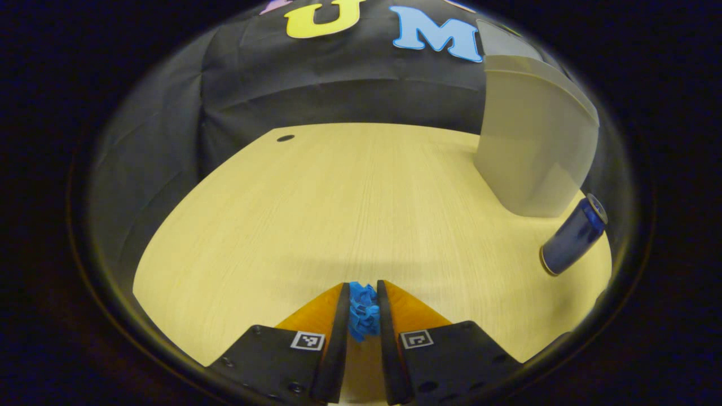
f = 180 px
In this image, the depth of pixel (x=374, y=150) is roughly 39.6 centimeters.
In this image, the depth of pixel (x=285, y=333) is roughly 6.2 centimeters.
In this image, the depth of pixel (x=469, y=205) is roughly 25.3 centimeters.
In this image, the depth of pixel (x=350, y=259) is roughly 19.4 centimeters.
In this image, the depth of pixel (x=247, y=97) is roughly 55.2 centimeters.
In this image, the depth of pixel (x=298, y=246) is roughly 20.8 centimeters.
